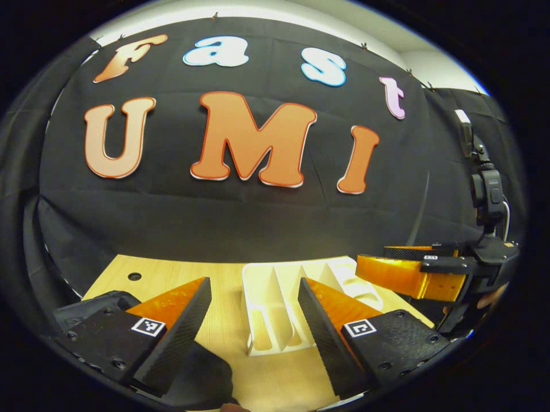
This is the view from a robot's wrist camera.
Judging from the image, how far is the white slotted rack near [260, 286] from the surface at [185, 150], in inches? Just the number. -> 20.3
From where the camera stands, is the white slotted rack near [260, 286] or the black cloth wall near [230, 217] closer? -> white slotted rack
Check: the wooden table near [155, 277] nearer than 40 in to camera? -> yes
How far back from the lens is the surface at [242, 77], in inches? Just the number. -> 17.6
